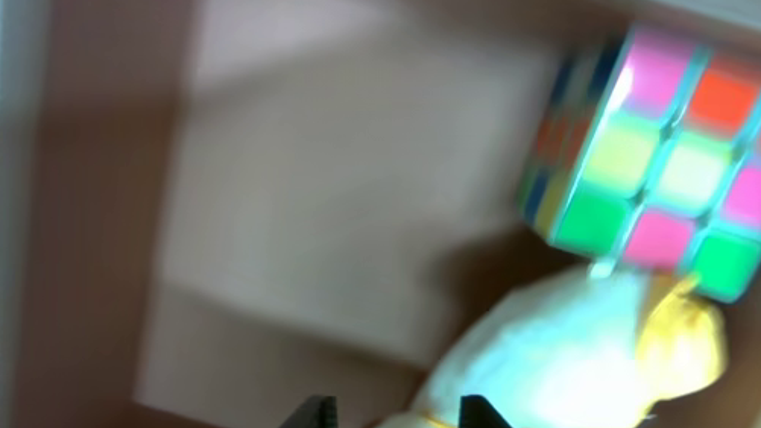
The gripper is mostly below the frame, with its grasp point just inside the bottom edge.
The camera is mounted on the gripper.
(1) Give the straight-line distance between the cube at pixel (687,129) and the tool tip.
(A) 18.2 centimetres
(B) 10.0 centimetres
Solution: B
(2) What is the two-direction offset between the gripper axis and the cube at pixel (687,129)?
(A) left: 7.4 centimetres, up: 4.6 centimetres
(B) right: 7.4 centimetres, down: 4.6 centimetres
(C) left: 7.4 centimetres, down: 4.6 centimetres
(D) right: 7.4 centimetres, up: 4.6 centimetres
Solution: D
